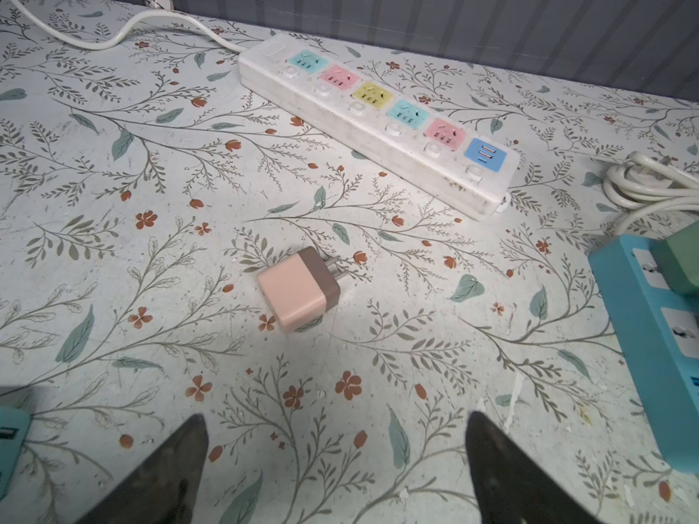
Suppose I rotate this shot 90° clockwise to make it portrait. Will the white power strip near (x=450, y=160) sit lower or higher in the frame than the green plug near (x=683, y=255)? higher
If a person looks straight into the lens, is the white power strip near (x=450, y=160) on their right side relative to the green plug? yes
If you cut the picture in two and binned the half with the blue power strip near (x=677, y=380), which half, left or right, did you bin? right
